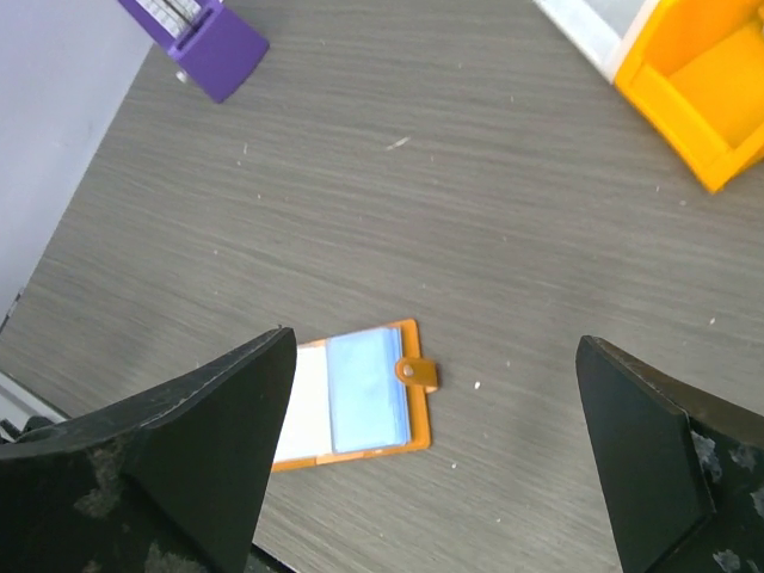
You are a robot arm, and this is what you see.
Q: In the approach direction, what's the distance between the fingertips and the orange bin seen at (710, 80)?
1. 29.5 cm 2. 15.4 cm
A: 1. 29.5 cm
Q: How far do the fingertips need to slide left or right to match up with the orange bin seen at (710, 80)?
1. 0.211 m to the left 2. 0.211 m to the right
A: 2. 0.211 m to the right
